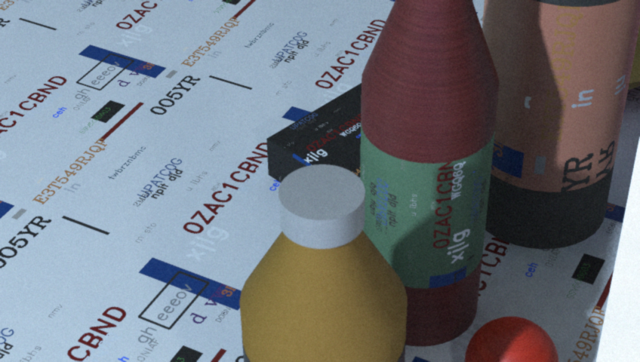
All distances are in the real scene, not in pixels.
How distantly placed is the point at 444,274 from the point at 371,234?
3.9cm

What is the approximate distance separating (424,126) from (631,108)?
0.914 ft

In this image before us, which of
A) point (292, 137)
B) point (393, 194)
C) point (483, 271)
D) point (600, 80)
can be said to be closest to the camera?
point (393, 194)

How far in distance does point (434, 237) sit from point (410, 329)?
0.061 metres

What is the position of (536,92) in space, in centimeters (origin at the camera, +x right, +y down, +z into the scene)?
(10.5, -4.3, 58.7)

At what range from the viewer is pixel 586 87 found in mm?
583

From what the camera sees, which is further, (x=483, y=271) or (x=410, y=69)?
(x=483, y=271)

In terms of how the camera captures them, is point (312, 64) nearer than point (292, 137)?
No

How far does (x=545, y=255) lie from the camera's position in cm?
64.5

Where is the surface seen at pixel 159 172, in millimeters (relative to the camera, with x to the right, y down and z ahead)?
(-93, -5, 703)

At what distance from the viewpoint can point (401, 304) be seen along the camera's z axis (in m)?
0.445

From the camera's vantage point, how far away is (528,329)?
546 millimetres

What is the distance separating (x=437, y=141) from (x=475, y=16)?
0.054m

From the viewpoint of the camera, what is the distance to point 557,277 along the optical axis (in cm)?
63.2

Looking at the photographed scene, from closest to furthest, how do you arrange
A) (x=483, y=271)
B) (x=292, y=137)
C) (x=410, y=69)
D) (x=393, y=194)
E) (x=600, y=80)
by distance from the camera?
(x=410, y=69) → (x=393, y=194) → (x=600, y=80) → (x=483, y=271) → (x=292, y=137)

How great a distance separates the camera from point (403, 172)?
0.529 metres

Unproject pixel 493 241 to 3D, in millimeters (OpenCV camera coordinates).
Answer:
(93, 33, 654)

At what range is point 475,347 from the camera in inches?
21.63

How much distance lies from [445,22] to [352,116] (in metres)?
0.206

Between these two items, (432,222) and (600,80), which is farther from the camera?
(600,80)

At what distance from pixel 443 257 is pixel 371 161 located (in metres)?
0.058

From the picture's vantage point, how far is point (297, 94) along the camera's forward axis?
76.1 centimetres

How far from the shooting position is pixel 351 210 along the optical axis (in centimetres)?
41.1
